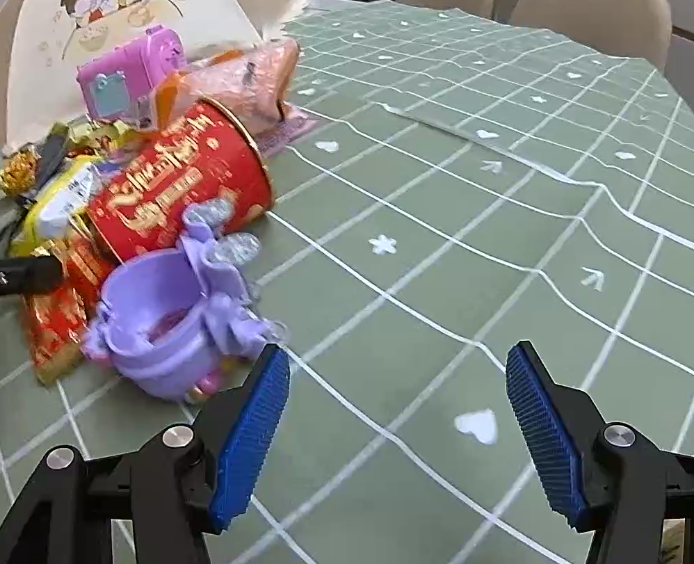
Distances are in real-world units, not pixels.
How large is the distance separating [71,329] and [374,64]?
0.387 meters

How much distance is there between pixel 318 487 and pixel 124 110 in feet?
1.174

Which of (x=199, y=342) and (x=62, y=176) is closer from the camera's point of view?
(x=199, y=342)

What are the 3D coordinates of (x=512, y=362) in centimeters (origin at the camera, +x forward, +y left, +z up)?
(11.1, -4.5, -2.3)

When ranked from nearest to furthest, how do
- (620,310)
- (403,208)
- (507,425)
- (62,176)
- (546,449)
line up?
(546,449), (507,425), (620,310), (403,208), (62,176)

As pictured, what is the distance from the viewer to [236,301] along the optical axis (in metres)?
0.146

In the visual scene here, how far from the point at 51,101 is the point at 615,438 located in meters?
0.592

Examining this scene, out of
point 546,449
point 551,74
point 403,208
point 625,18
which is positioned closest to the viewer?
point 546,449

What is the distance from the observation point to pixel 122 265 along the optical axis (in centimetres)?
17.6

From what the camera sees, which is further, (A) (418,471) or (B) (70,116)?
(B) (70,116)

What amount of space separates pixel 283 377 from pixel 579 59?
1.729ft

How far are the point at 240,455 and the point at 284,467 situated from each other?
66 mm

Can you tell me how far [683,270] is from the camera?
0.179 meters

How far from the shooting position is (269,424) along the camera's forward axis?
0.103 meters

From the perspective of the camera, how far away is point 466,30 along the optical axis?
518mm

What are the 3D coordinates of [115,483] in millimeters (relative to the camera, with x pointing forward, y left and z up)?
(71, 47, -41)

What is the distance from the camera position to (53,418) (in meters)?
0.158

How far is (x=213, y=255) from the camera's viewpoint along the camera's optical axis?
0.145 metres

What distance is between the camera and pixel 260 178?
206mm

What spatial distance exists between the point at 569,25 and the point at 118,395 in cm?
99.0

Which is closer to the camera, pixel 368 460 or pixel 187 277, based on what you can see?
pixel 368 460

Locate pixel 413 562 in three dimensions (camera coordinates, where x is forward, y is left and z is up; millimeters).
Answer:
(113, -18, -88)

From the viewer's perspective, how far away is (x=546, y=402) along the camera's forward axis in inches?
3.34
